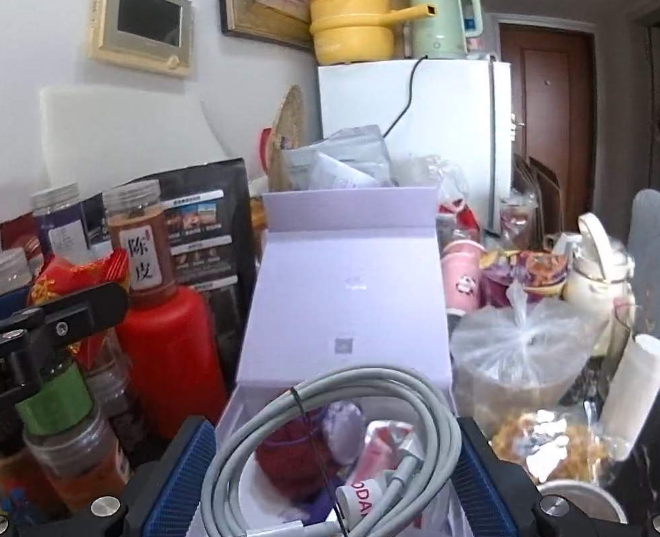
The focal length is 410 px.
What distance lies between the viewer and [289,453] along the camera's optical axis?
12.72 inches

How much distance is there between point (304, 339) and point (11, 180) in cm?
40.3

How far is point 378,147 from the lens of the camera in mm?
649

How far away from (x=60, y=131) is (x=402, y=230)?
475 mm

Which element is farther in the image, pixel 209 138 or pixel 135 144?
pixel 209 138

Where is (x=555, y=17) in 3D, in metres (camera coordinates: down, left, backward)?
(-2.271, -1.945, -2.748)

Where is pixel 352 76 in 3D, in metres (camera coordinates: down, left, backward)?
(-0.510, -0.059, -1.009)

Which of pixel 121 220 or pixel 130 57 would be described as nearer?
pixel 121 220

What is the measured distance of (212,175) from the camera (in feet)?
1.512

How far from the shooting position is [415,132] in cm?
100.6

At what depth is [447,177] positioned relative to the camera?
2.568 feet

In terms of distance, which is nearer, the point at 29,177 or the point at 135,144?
the point at 29,177

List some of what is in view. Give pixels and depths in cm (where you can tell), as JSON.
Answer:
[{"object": "coiled white charging cable", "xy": [333, 470]}, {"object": "knitted sachet", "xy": [289, 457], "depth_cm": 32.0}, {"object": "white pot", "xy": [598, 269], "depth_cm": 44.9}]

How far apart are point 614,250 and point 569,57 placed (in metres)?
3.633

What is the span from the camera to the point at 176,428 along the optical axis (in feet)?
1.298

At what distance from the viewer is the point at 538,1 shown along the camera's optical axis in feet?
7.981

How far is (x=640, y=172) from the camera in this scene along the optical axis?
2.360 m

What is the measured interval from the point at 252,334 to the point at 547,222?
0.893 metres
